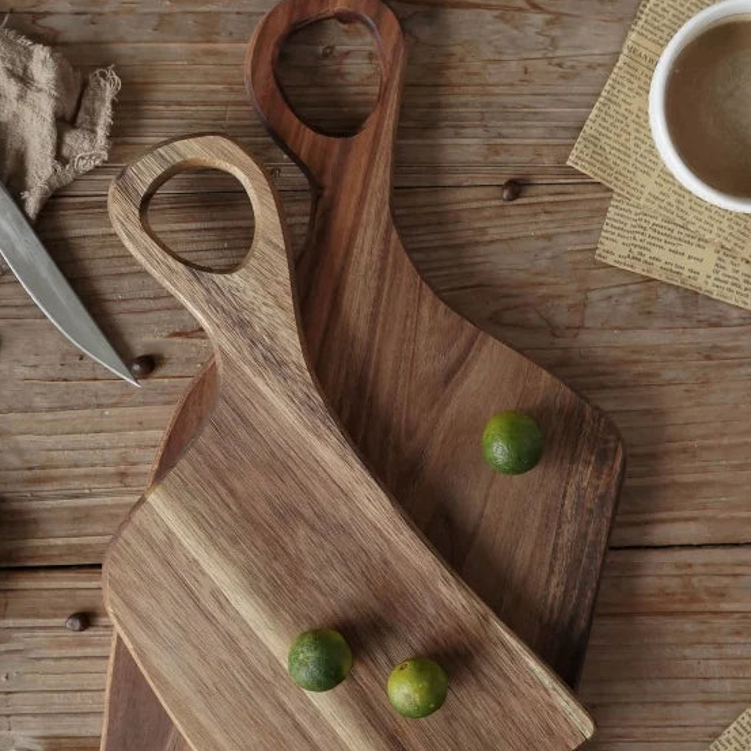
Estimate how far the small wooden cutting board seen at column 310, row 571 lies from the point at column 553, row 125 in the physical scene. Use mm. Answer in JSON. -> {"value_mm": 225}
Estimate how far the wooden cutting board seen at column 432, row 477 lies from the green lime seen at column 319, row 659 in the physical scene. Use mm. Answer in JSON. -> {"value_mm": 95}
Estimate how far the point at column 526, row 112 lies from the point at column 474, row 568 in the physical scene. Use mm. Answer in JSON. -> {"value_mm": 204}
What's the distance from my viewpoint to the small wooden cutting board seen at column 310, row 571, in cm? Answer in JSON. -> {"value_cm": 67.5}
